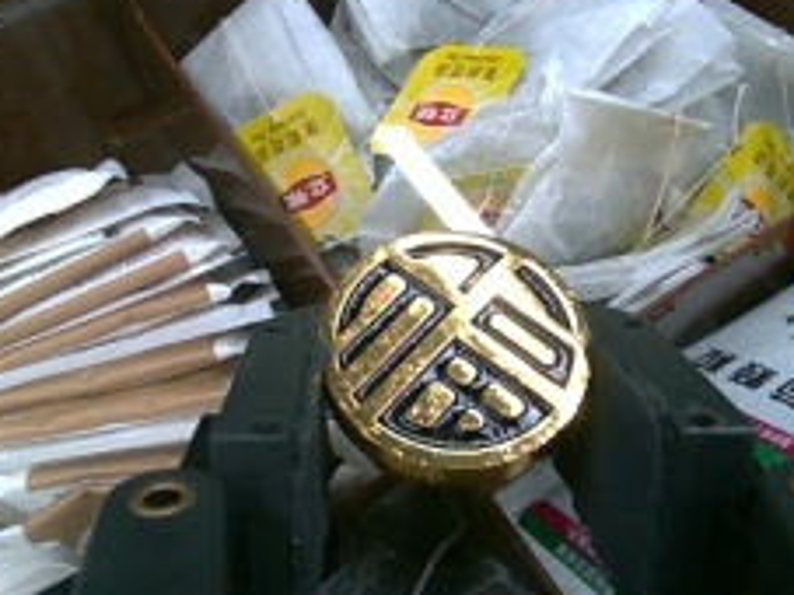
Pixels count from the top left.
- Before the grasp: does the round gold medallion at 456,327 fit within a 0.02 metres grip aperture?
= nope
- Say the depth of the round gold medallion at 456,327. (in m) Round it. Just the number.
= 0.09
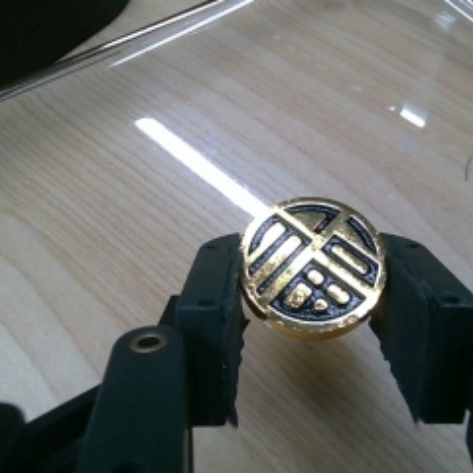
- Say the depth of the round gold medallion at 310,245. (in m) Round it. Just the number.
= 0.09
